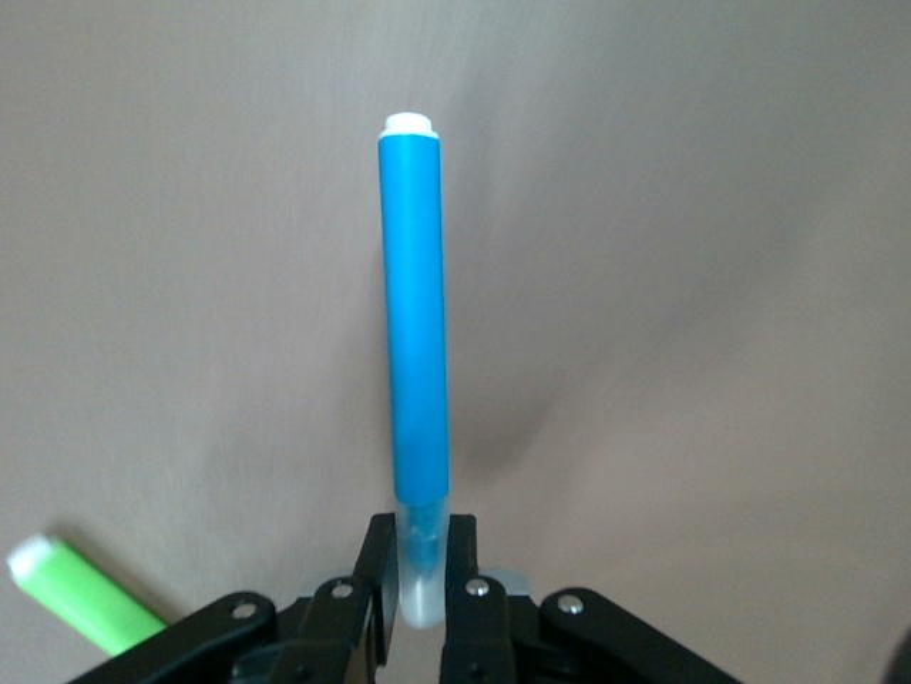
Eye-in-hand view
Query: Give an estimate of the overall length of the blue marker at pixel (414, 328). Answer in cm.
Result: 13.1 cm
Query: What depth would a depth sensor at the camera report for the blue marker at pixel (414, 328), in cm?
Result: 12.7 cm
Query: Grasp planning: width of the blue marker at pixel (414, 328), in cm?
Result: 1.4 cm
